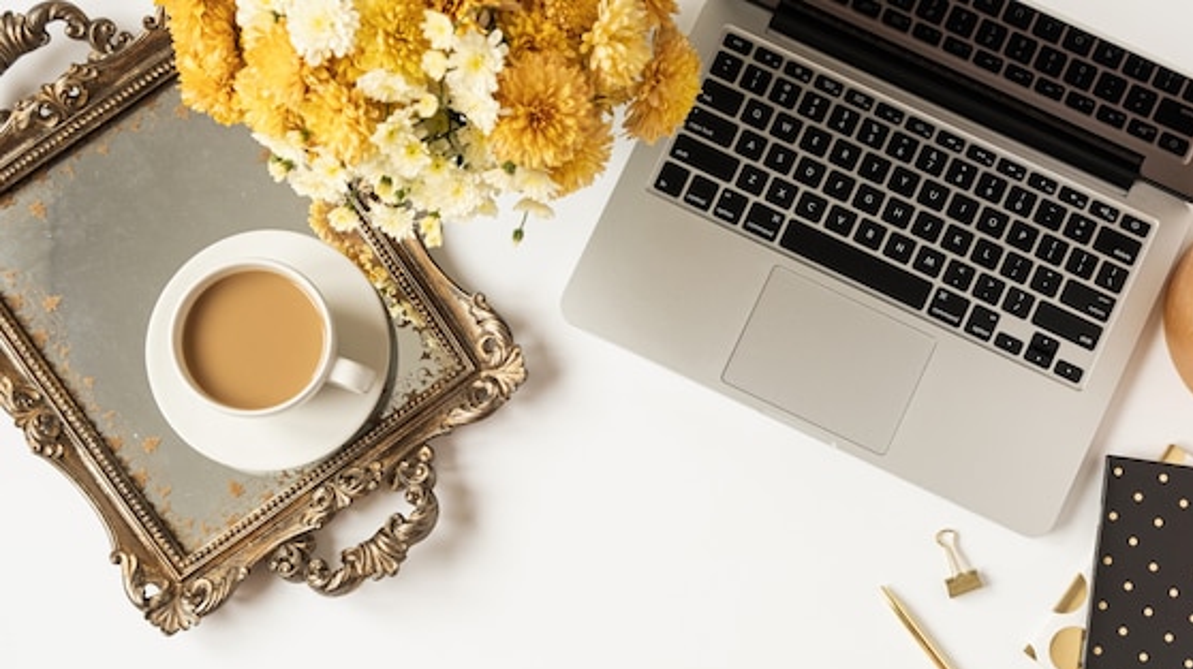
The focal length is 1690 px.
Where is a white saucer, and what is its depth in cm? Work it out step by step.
Position in the image: (306, 417)
Endpoints: (206, 456), (349, 259)
Size in the image = √((349 − 206)² + (456 − 259)²) = 243 px
Physical size ≈ 13.8 cm
Distance = focal length × physical size / size in the image = 1690 × 13.8 / 243 = 96.0 cm
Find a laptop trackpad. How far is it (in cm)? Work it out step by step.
Position in the image: (828, 360)
Endpoints: (749, 323), (909, 398)
Size in the image = √((909 − 749)² + (398 − 323)²) = 177 px
Physical size ≈ 10.4 cm
Distance = focal length × physical size / size in the image = 1690 × 10.4 / 177 = 99.3 cm
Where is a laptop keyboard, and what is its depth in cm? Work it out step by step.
Position in the image: (905, 206)
Endpoints: (691, 112), (1114, 304)
Size in the image = √((1114 − 691)² + (304 − 112)²) = 465 px
Physical size ≈ 27.1 cm
Distance = focal length × physical size / size in the image = 1690 × 27.1 / 465 = 98.5 cm
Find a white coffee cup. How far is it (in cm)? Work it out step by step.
Position in the image: (259, 340)
Endpoints: (174, 313), (375, 377)
Size in the image = √((375 − 174)² + (377 − 313)²) = 211 px
Physical size ≈ 11.6 cm
Distance = focal length × physical size / size in the image = 1690 × 11.6 / 211 = 92.9 cm
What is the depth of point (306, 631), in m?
1.004
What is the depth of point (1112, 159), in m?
0.971
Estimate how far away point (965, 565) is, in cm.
99.9
